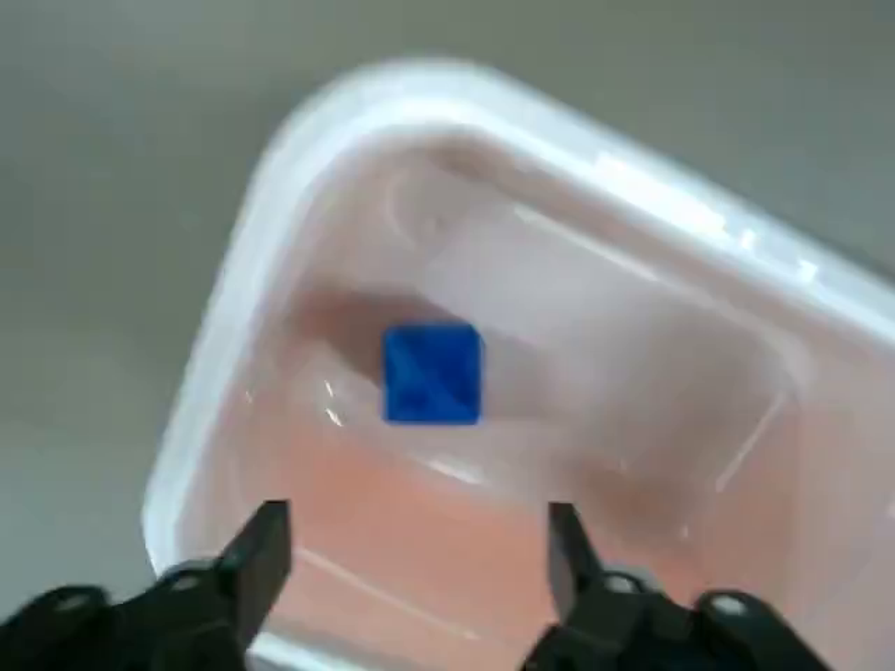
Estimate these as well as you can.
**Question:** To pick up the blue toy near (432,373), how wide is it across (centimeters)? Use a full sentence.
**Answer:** The physical width of the blue toy near (432,373) comes out to 5.7 centimeters.

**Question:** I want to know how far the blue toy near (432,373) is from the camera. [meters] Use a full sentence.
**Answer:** The blue toy near (432,373) has a depth from the camera of 0.308 meters.

